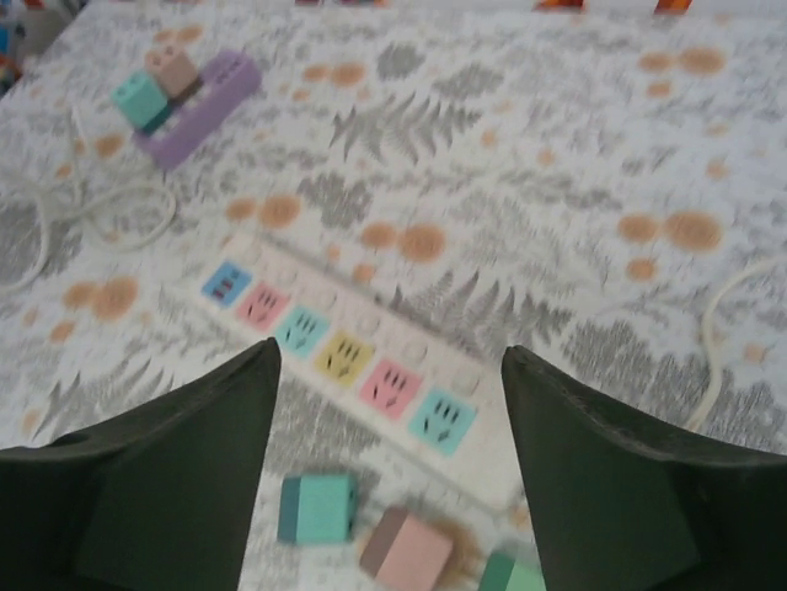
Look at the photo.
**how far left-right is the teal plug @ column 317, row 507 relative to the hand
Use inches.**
1.9 in left.

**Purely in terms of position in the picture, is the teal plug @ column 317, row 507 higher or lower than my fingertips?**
Lower.

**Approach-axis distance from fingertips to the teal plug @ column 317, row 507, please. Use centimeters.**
~1.2 cm.

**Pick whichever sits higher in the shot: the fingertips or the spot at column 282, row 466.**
The fingertips.

